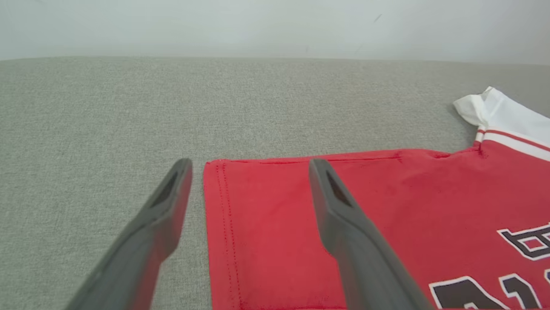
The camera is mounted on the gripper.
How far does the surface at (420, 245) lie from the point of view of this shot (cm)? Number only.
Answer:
22.1
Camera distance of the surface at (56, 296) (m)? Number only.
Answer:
0.164
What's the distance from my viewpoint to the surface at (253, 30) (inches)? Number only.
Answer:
19.5
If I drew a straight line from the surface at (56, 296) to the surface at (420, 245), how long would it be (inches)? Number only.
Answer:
9.4
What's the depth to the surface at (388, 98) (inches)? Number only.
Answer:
13.4
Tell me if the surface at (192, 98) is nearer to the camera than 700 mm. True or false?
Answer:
True.
